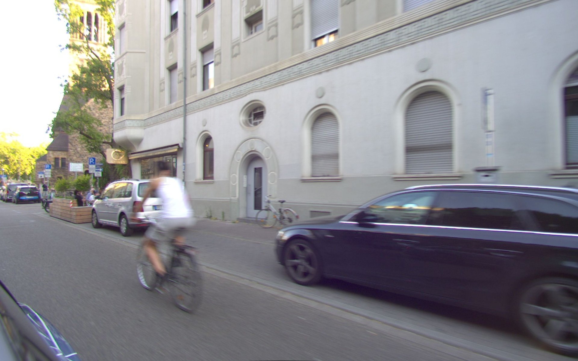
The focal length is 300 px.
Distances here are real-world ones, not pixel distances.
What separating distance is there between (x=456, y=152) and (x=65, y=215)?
14591 mm

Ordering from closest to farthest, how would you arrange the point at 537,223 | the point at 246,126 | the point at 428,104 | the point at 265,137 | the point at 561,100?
1. the point at 537,223
2. the point at 561,100
3. the point at 428,104
4. the point at 265,137
5. the point at 246,126

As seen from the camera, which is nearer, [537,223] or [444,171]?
[537,223]

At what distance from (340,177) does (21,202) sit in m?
30.3

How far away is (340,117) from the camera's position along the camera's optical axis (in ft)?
27.7

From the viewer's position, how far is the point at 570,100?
557 centimetres

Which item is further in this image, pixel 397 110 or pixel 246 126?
pixel 246 126

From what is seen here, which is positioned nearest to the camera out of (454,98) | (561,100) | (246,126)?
(561,100)

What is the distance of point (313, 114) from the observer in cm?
919

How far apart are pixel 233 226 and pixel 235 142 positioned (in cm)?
309

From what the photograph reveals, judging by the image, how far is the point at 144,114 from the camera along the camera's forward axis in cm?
1721

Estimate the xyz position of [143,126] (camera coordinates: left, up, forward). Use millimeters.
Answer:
(8134, 2961, 17270)

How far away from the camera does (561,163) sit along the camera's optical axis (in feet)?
17.7

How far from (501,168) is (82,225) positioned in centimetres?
1340

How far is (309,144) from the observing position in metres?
9.35

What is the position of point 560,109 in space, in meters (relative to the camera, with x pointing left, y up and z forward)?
(-4.98, 1.23, 5.41)

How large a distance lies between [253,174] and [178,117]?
18.8ft

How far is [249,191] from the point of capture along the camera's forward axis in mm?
11382

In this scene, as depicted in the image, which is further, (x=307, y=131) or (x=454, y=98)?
(x=307, y=131)

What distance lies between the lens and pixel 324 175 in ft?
29.7

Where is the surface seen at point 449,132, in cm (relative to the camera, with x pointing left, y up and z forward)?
(-374, 103, 681)

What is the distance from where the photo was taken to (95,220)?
10312mm

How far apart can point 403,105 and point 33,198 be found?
104ft
